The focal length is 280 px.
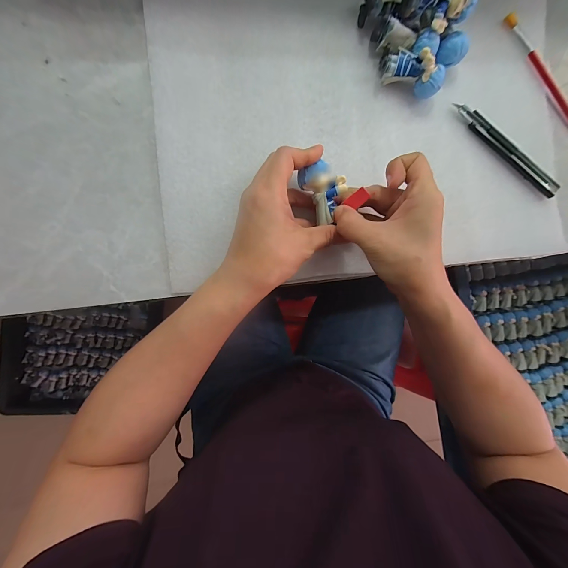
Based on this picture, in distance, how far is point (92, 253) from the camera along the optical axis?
0.240 metres

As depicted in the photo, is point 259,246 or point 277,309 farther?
point 277,309

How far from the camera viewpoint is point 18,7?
23.7 cm

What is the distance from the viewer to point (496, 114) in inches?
11.75

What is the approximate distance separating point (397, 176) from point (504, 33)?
0.247 meters

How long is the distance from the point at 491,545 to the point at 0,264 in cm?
40.9

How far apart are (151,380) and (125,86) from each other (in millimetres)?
258

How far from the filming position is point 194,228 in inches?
9.60

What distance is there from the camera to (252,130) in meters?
0.259

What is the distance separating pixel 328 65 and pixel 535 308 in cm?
65.0

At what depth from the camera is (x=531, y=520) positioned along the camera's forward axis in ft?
0.621

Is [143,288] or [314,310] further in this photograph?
[314,310]

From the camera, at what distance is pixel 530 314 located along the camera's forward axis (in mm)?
579

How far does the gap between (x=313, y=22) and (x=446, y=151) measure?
7.17 inches

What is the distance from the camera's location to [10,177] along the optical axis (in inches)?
9.14

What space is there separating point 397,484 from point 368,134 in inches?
11.77

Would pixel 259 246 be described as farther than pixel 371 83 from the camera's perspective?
No

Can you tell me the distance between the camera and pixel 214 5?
0.255 meters

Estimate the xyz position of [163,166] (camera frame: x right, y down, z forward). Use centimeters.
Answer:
(-10.4, -10.1, 23.8)

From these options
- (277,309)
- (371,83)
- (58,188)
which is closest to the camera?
(58,188)

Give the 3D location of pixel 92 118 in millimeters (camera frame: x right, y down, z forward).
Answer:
(-168, -146, 243)

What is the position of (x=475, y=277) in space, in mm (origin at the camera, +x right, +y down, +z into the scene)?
(389, -13, 559)

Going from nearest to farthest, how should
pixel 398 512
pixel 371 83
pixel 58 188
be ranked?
1. pixel 398 512
2. pixel 58 188
3. pixel 371 83
